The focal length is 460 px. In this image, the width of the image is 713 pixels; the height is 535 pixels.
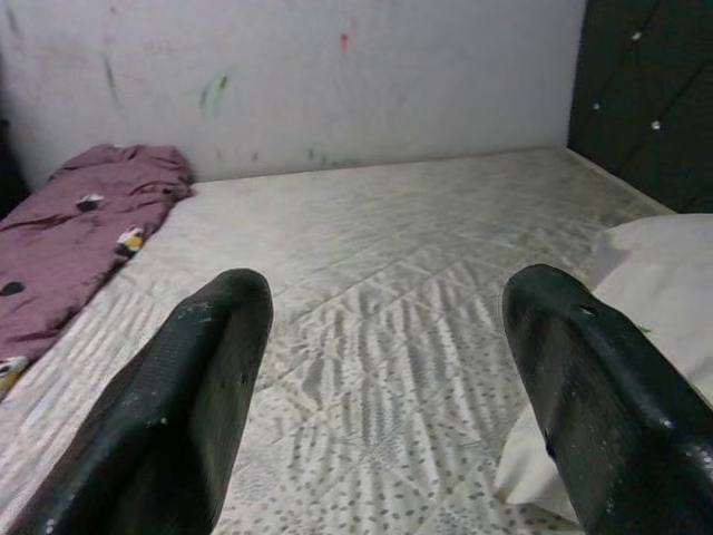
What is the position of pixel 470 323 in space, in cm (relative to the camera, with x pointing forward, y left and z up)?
(73.6, -18.0, -9.3)

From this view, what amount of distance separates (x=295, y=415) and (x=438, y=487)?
20.7cm

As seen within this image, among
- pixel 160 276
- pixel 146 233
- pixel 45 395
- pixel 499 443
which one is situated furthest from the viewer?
pixel 146 233

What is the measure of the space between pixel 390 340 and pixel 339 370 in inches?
3.90

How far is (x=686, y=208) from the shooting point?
959 mm

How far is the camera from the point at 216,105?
1423mm

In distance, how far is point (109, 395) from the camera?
63mm

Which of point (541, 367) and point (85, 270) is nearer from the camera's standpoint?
point (541, 367)

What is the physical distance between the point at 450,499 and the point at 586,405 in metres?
0.474

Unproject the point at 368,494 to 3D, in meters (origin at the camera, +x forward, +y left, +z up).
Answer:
(0.495, -0.010, -0.249)

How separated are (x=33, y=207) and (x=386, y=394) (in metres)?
1.183

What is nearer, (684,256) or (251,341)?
(251,341)

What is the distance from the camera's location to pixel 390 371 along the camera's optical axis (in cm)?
65.6

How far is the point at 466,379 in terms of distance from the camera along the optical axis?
631mm

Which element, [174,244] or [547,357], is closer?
[547,357]

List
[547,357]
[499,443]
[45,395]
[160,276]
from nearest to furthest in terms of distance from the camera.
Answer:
1. [547,357]
2. [499,443]
3. [45,395]
4. [160,276]

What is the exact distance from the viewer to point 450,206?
114.9 centimetres

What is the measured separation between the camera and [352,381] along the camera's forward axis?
0.647m

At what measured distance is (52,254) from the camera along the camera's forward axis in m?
1.070

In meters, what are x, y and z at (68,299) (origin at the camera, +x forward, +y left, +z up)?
(0.893, 0.573, -0.064)

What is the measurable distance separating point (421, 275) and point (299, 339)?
27.5cm

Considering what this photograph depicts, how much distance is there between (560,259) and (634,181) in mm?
427

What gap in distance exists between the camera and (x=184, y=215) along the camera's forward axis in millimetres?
1262
